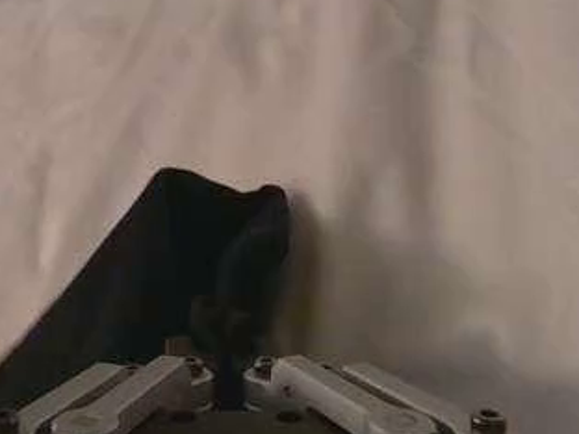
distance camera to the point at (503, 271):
219 millimetres
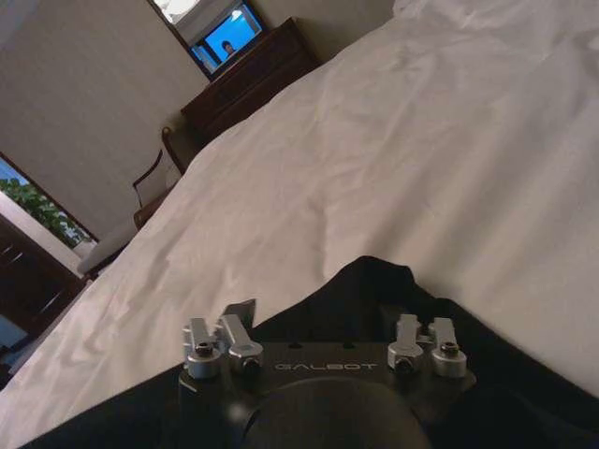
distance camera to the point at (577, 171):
197 millimetres
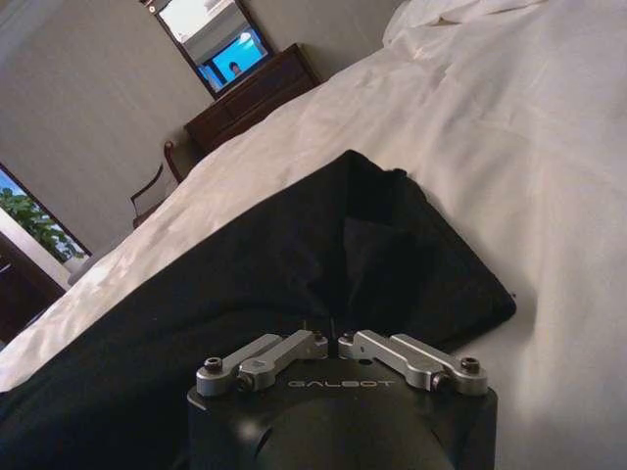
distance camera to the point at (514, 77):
328 millimetres
